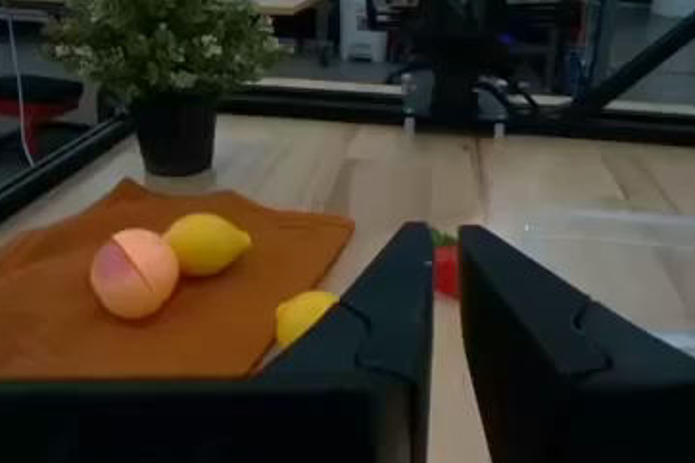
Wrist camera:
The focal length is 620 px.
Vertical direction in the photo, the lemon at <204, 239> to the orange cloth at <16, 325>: down.
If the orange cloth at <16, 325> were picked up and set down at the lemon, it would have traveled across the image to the right.
